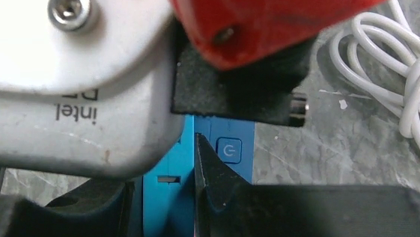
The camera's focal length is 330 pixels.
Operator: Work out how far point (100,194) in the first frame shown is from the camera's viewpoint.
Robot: About 80 mm.
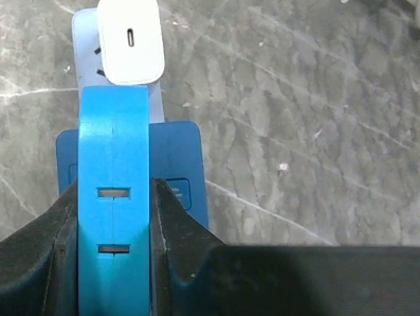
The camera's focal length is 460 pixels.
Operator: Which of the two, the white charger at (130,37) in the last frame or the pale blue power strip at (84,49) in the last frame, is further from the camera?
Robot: The pale blue power strip.
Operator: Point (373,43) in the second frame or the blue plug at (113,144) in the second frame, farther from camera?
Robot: Point (373,43) in the second frame.
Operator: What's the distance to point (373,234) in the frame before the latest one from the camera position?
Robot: About 33 mm.
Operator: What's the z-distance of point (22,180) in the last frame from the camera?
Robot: About 256 mm.
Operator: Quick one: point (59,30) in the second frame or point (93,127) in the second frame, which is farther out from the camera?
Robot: Point (59,30) in the second frame.
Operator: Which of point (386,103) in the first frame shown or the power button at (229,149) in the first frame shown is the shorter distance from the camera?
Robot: The power button at (229,149) in the first frame shown.
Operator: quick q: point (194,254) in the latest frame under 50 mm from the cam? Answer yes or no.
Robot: No.
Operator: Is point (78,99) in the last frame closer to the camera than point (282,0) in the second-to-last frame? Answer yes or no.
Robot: No.
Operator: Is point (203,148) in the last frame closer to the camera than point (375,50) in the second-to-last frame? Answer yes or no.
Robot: No.
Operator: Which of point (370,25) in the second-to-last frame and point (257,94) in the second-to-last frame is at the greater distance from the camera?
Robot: Point (370,25) in the second-to-last frame.
